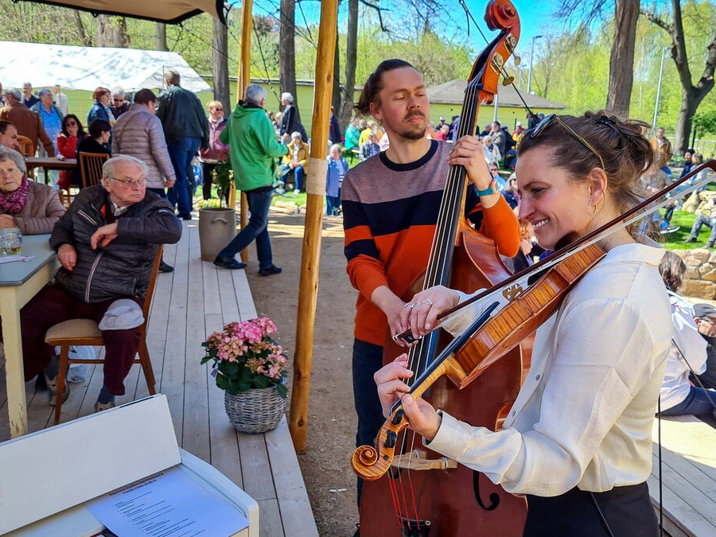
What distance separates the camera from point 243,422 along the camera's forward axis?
297 cm

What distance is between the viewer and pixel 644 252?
106cm

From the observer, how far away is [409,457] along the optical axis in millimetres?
1536

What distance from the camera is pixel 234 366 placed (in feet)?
9.72

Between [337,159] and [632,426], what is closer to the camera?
[632,426]

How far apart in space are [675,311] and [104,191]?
304 centimetres

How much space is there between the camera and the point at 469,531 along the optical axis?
1.46m

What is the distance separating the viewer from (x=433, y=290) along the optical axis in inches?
59.8

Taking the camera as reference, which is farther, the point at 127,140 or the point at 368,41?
the point at 368,41

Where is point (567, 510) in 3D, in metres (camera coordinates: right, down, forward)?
(0.39, 0.45, 1.20)

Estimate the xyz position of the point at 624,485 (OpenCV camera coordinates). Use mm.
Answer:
(476, 389, 1152)

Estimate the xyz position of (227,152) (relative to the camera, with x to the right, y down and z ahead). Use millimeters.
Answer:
(-1832, -1640, 9269)

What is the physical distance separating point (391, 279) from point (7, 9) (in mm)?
23090

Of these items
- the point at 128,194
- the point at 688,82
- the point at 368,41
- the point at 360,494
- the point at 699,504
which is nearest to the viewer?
the point at 360,494

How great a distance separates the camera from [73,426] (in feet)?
4.92

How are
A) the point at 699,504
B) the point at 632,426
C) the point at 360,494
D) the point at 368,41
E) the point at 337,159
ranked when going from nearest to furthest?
the point at 632,426 → the point at 360,494 → the point at 699,504 → the point at 337,159 → the point at 368,41

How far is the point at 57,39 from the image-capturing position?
75.7ft

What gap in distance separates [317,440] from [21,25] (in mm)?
22759

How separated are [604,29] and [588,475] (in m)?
13.2

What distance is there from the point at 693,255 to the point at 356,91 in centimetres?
1961

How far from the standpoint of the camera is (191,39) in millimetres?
24643

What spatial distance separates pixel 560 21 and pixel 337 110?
361 inches

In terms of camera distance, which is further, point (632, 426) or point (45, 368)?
point (45, 368)
